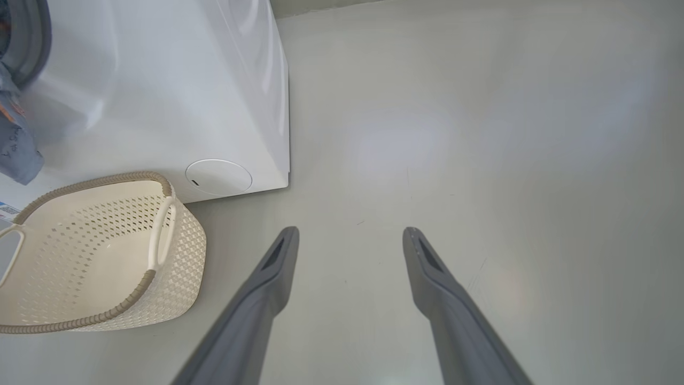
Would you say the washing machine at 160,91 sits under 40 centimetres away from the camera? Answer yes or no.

yes

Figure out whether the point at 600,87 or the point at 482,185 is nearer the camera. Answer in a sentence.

For the point at 482,185 versus the point at 600,87, closer to the camera is the point at 482,185.

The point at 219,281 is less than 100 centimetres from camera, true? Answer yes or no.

yes

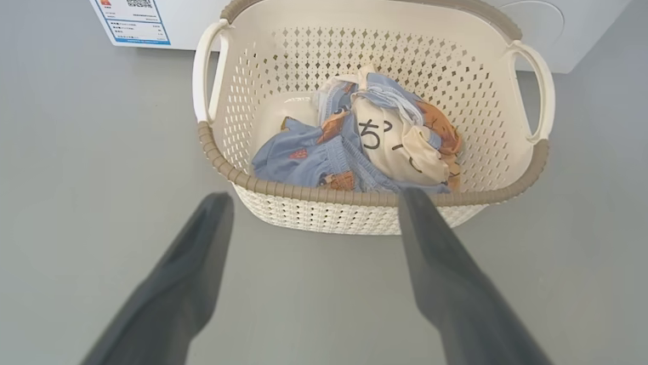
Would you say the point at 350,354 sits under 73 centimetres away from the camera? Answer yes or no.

yes

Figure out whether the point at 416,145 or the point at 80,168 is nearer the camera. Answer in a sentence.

For the point at 80,168 versus the point at 416,145, closer to the camera is the point at 416,145.

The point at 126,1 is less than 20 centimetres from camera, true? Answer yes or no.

no

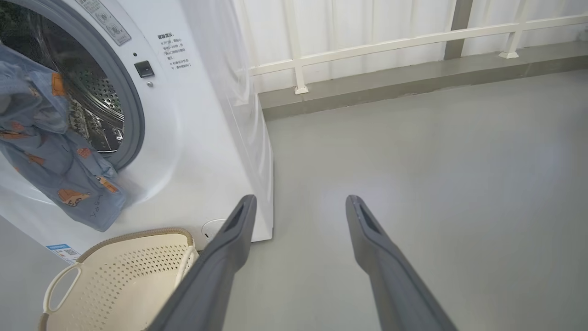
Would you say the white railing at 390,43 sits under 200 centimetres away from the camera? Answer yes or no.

yes

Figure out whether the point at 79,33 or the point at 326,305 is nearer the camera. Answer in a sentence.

For the point at 326,305 versus the point at 79,33, closer to the camera is the point at 79,33.

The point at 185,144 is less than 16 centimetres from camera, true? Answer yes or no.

no

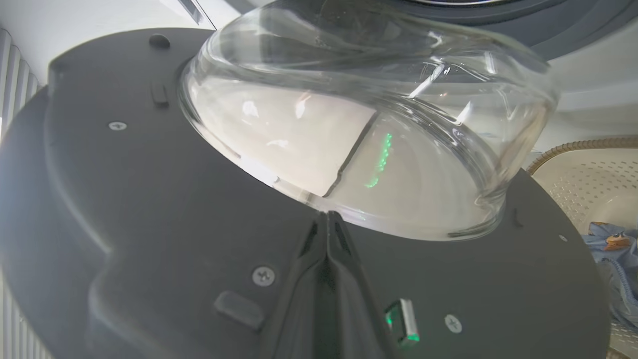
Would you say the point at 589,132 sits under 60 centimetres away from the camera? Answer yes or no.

yes

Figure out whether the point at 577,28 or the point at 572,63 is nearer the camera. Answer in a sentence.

For the point at 572,63 versus the point at 577,28, closer to the camera is the point at 577,28.

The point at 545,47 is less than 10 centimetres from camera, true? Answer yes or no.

no

